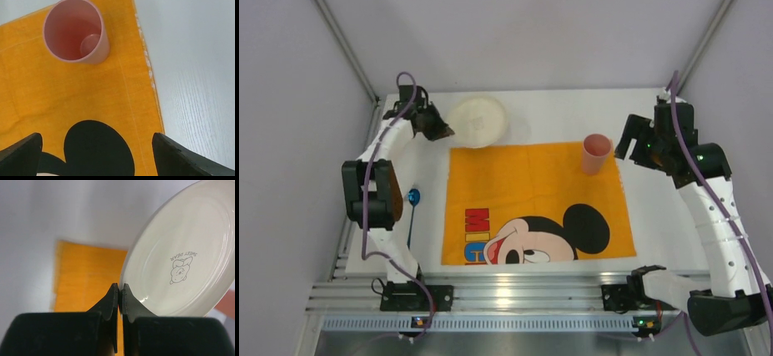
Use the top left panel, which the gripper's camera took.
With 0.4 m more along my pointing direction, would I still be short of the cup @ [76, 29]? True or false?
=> False
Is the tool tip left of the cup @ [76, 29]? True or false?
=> False
